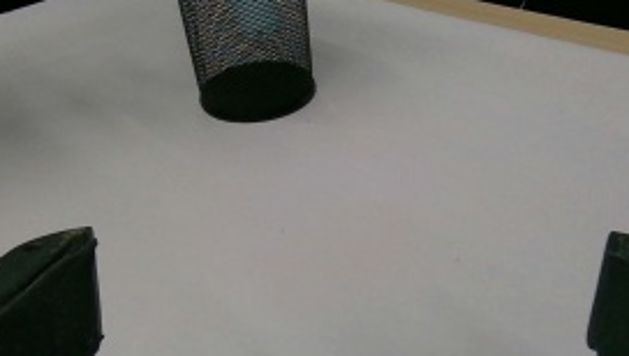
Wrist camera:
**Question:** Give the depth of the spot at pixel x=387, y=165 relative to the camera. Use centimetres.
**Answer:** 28.7 cm

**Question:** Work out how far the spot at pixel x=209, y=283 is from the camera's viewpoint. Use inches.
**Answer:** 8.9 in

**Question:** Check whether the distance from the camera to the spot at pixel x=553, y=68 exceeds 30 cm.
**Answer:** yep

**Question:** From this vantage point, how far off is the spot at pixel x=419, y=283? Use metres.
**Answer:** 0.218 m

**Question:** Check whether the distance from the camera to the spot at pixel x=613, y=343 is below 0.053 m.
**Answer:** nope

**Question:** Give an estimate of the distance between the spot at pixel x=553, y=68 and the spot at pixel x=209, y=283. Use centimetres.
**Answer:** 28.4 cm

